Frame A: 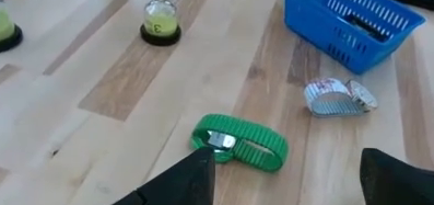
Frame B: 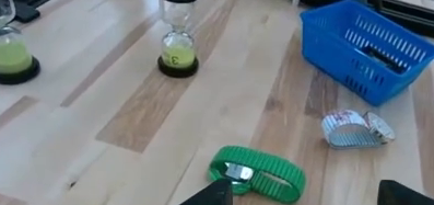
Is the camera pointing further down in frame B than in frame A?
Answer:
no
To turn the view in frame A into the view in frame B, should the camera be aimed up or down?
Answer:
up
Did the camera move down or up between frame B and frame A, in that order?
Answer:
down
